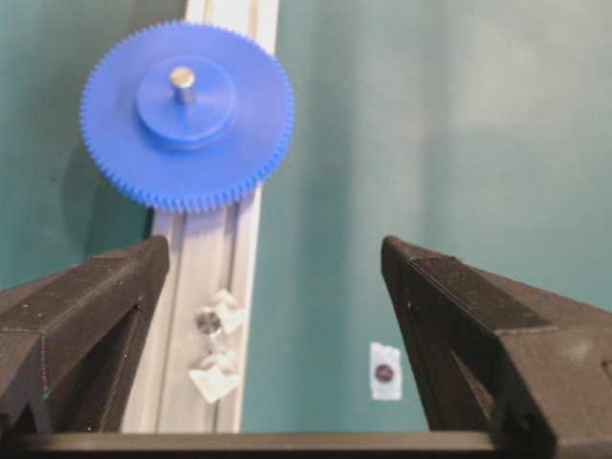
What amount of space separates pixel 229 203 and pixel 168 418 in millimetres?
116

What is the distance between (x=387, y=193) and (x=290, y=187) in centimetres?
6.2

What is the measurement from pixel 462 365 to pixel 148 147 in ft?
0.789

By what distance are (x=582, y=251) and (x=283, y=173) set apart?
7.53 inches

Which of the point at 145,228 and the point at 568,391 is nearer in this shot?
the point at 568,391

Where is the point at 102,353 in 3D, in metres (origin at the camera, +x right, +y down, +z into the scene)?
(-0.042, 0.028, 0.134)

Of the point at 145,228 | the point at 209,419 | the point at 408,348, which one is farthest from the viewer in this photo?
the point at 145,228

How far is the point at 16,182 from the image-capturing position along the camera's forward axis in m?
0.372

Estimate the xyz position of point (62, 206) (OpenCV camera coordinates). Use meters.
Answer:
(-0.141, -0.012, 0.369)

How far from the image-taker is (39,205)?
36.7cm

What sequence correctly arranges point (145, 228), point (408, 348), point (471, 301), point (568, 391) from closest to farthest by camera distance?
1. point (568, 391)
2. point (471, 301)
3. point (408, 348)
4. point (145, 228)

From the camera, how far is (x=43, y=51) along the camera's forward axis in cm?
40.7

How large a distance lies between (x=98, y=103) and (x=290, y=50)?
5.81 inches

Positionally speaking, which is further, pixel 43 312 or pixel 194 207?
pixel 194 207

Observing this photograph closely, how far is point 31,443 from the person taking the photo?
0.091m

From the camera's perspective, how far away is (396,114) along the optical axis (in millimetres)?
410

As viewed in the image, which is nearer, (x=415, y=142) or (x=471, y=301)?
(x=471, y=301)

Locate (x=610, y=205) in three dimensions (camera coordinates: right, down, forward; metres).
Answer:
(0.202, -0.013, 0.387)

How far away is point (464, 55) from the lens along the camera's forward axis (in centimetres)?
42.9

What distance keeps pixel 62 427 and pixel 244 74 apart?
25.5cm

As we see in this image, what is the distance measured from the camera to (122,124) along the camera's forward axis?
331 mm

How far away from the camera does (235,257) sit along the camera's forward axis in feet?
1.117

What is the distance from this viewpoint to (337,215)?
37.9 centimetres
